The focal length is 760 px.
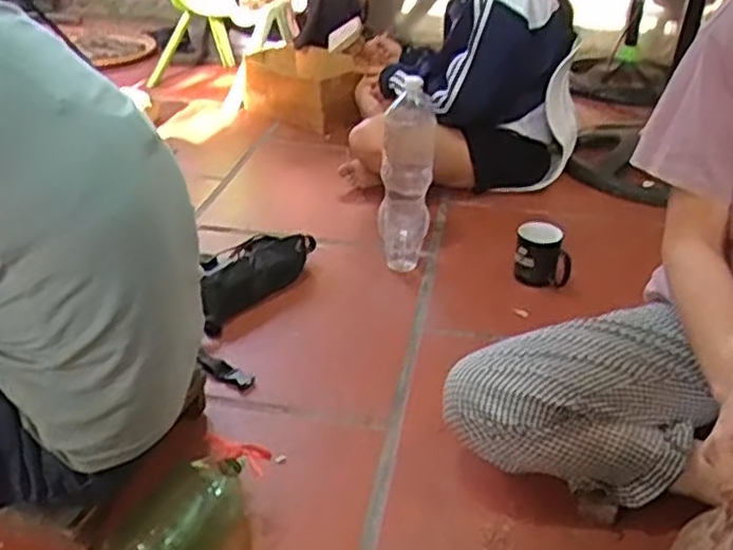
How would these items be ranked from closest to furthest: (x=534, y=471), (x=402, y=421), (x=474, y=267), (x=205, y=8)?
(x=534, y=471)
(x=402, y=421)
(x=474, y=267)
(x=205, y=8)

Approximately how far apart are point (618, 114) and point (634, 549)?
5.914ft

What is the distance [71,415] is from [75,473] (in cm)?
7.5

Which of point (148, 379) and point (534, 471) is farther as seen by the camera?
point (534, 471)

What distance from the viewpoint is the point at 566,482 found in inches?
35.29

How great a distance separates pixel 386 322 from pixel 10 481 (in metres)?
0.795

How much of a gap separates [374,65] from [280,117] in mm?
318

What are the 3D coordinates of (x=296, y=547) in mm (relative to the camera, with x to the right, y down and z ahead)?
(-85, 328, 918)

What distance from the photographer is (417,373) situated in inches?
44.39

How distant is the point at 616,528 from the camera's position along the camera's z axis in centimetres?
86.6

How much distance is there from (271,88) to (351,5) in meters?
0.394

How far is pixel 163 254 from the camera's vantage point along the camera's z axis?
815 mm

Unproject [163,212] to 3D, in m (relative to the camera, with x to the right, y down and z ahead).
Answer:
(-0.219, -0.068, 0.820)

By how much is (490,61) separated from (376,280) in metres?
0.535

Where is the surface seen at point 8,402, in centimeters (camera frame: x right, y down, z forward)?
(-35.1, 12.5, 74.6)

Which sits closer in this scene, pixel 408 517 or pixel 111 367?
pixel 111 367

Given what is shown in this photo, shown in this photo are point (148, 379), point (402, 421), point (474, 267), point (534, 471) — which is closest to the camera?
point (148, 379)

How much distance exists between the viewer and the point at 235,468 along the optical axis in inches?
36.46

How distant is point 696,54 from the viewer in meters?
0.805

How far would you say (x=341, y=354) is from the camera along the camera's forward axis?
1418mm

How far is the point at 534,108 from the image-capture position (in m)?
1.731

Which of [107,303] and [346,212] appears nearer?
[107,303]

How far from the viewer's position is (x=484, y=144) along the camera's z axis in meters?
1.740
